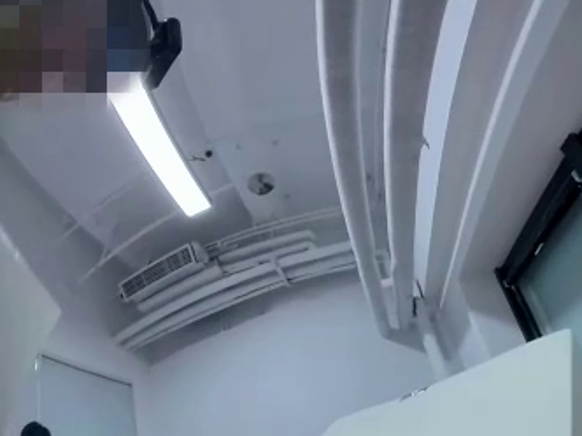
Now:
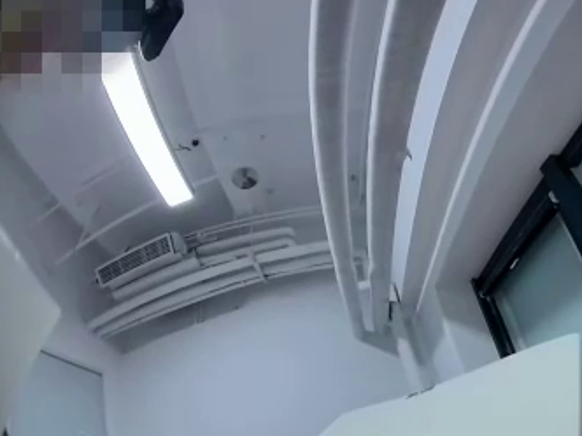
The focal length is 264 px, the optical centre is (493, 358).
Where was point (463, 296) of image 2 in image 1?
[488, 287]
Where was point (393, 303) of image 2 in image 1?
[417, 299]
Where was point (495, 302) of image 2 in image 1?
[520, 290]
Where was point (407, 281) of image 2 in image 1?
[430, 275]
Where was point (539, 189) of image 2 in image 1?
[560, 170]
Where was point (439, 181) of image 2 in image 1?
[457, 170]
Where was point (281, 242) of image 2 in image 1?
[302, 245]
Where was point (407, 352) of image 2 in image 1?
[434, 348]
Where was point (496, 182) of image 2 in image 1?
[517, 166]
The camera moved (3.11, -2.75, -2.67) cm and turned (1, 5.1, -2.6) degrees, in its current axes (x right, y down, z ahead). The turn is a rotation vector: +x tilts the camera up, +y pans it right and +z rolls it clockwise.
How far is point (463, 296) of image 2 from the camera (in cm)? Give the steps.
Same point in image 1: (488, 287)
Lens distortion: small
Without the rotation = (488, 287) rotated by (-1, -5.1, 2.6) degrees = (468, 291)
Disparity in x = 468 − 463 = 5 px, too small to triangulate
Estimated depth ≈ 168.1 cm
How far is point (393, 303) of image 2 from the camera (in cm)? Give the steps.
Same point in image 1: (417, 299)
Lens distortion: small
Without the rotation = (417, 299) rotated by (-1, -5.1, 2.6) degrees = (394, 298)
Disparity in y = 298 − 303 = -5 px, too small to triangulate
Estimated depth ≈ 209.8 cm
